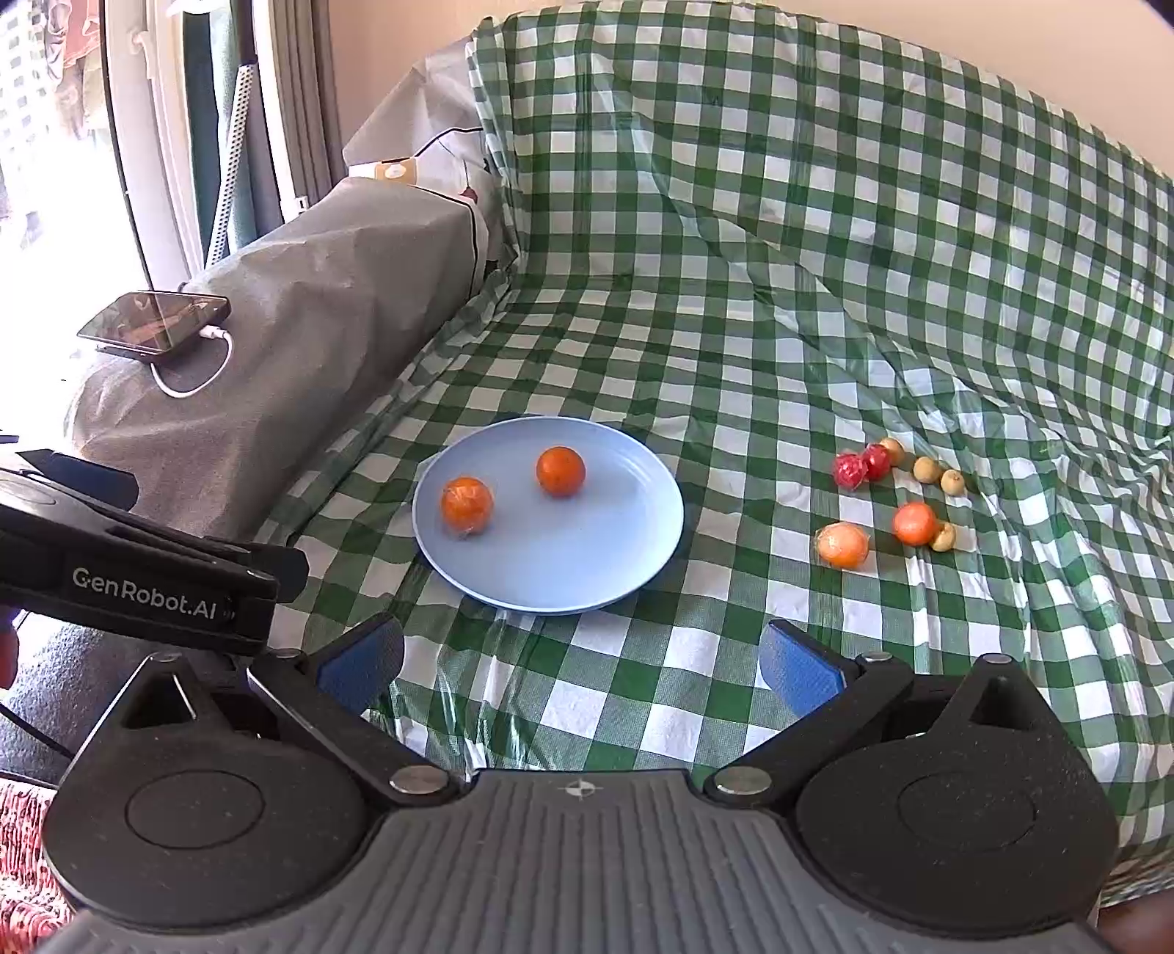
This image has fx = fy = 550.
To place the red fruit at (850, 468) at the blue plate at (548, 555), which direction across the image would it travel, left or right?
Left

Look at the green-and-white checked cloth at (789, 240). Is the blue plate at (548, 555) farther from the camera than that, or closer?
Closer

If the robot picked up the green-and-white checked cloth at (789, 240), would it need to carry it left or right to reach the blue plate at (548, 555)?
Left

To reach the green-and-white checked cloth at (789, 240), which vertical direction in the picture must the red fruit at (850, 468) travel?
Up

In the image, to move the green-and-white checked cloth at (789, 240) to the blue plate at (548, 555), is the direction down or up?
Down

Considering only width, is the blue plate at (548, 555) too wide to pass between fingers opened to 100 mm?
Yes

